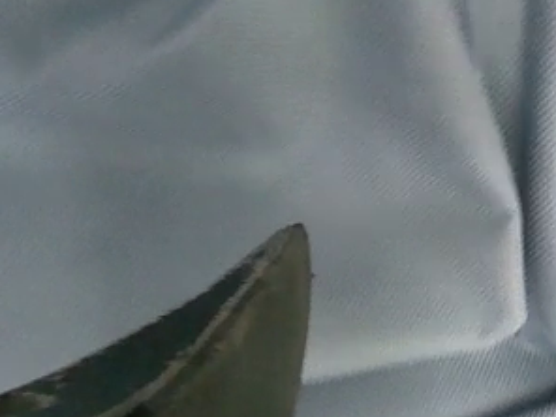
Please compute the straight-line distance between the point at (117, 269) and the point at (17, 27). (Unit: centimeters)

About 4.3 centimetres apart.

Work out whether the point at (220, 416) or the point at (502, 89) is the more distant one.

Looks like the point at (502, 89).

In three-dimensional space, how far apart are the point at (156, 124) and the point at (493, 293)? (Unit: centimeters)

Around 7.4 centimetres, point to point.

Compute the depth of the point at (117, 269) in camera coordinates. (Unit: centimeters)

About 15.1 centimetres.

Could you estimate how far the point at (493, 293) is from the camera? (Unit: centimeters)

I'd estimate 16.4 centimetres.

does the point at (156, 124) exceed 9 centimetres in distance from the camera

Yes

